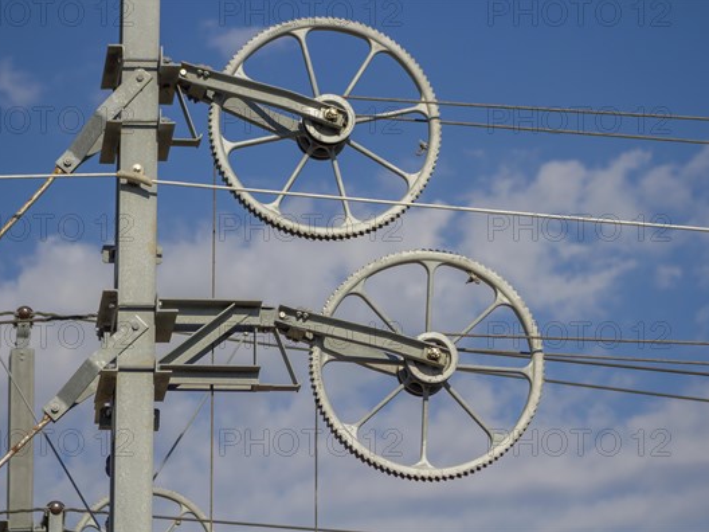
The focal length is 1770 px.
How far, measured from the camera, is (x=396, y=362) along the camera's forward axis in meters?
17.0

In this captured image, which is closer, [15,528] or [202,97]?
[202,97]

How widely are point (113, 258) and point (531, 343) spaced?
5.21 m

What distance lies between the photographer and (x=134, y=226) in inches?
547

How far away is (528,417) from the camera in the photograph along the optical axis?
17443 millimetres

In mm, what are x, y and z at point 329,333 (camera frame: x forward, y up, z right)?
(16203, -621, -227)

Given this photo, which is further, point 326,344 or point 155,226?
point 326,344

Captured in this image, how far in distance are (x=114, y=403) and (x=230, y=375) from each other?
1187mm

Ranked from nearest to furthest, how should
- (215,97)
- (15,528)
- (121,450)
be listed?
(121,450) < (215,97) < (15,528)

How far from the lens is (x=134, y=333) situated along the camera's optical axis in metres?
13.7

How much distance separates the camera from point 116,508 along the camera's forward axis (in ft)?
43.5

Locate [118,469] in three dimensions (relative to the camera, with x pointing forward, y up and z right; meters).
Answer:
(13.36, -1.54, -1.78)

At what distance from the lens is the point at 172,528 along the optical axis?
23528 millimetres

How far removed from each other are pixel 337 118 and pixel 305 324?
2.08m

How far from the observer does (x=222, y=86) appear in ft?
51.0

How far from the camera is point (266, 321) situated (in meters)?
15.4

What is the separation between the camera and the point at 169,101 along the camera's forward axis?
48.5 feet

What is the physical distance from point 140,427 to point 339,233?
3.56m

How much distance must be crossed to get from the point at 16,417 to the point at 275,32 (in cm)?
587

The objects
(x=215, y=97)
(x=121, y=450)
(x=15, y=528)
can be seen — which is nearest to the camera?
(x=121, y=450)

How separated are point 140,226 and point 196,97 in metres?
1.94

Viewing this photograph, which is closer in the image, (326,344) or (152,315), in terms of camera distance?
(152,315)

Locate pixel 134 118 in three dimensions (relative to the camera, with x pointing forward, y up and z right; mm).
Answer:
(14190, 1179, -1760)
